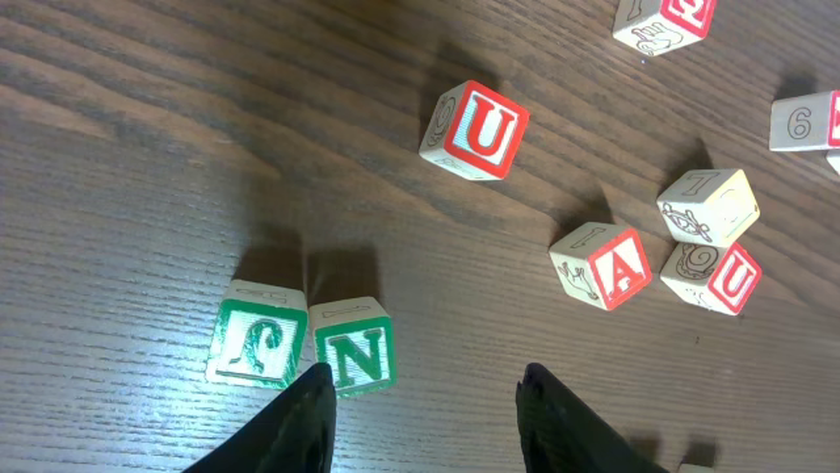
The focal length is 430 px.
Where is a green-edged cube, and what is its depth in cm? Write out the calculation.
Location: (351, 322)
Opposite edges: (347, 299), (363, 392)
Size in the image = √((363 - 347)² + (392 - 299)²) = 94 px
Real size ≈ 3.8 cm
Distance = focal length · real size / size in the image = 430 · 3.8 / 94 = 17.4 cm
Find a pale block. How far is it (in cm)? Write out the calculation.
Location: (806, 116)
Opposite edges: (804, 96), (804, 150)
Size in the image = 150 - 96 = 54 px
Real size ≈ 3.0 cm
Distance = focal length · real size / size in the image = 430 · 3.0 / 54 = 23.9 cm
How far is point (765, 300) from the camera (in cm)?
27.6
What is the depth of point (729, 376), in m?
0.273
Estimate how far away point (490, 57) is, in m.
0.196
